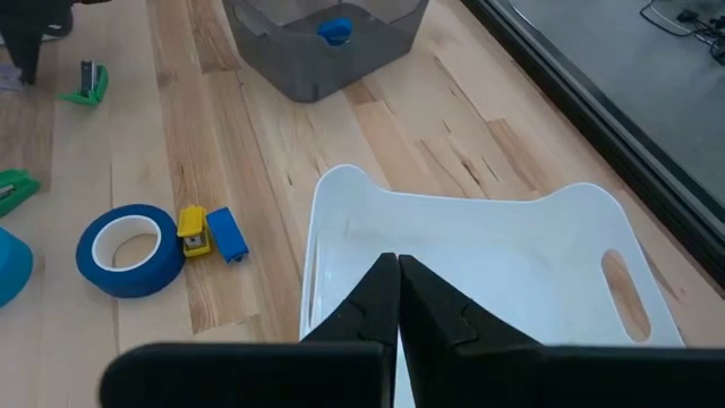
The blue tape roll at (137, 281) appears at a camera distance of 0.236m.
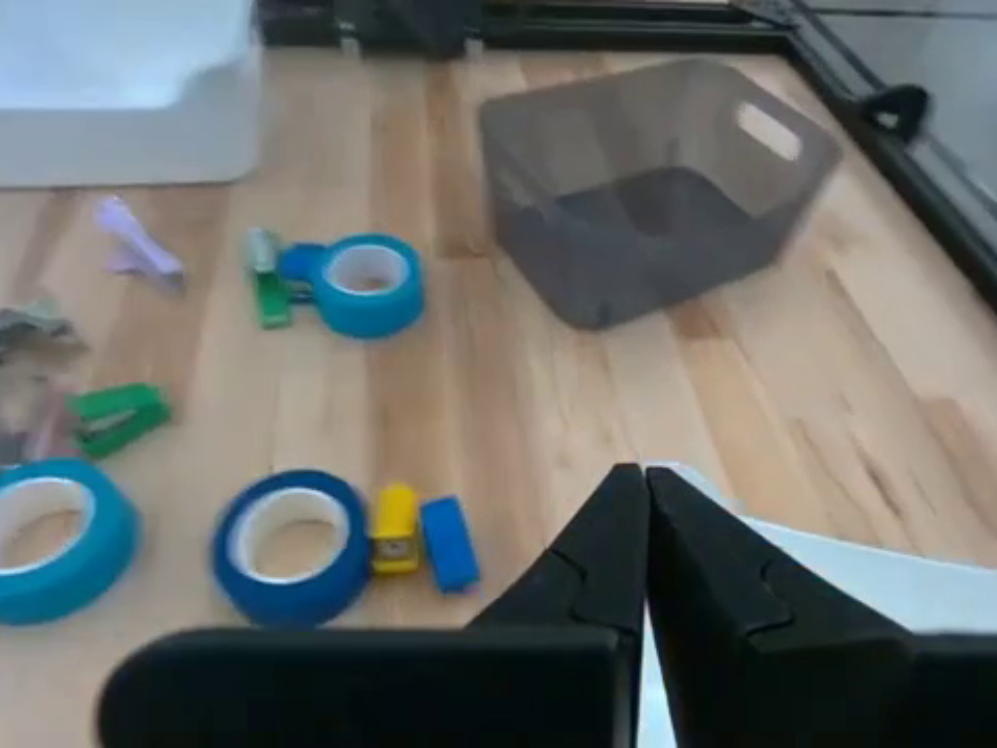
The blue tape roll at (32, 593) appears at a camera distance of 0.249m.
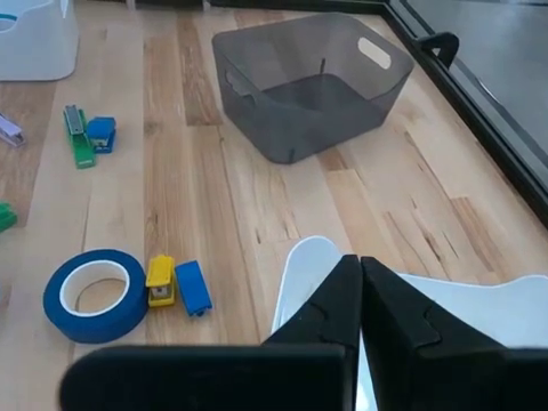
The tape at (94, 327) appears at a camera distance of 0.239m.
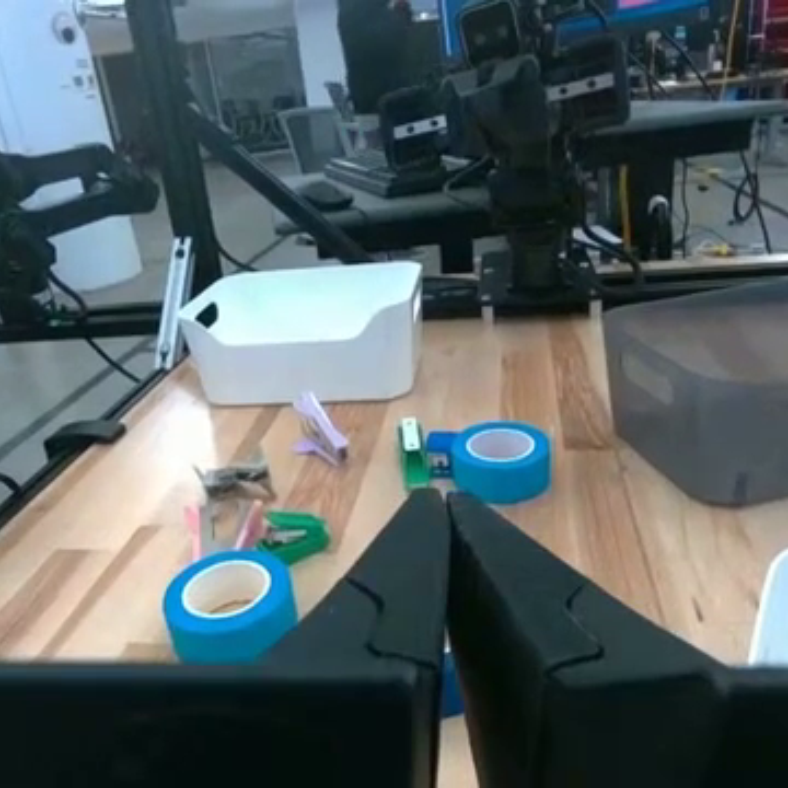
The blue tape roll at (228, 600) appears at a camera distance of 0.345m.
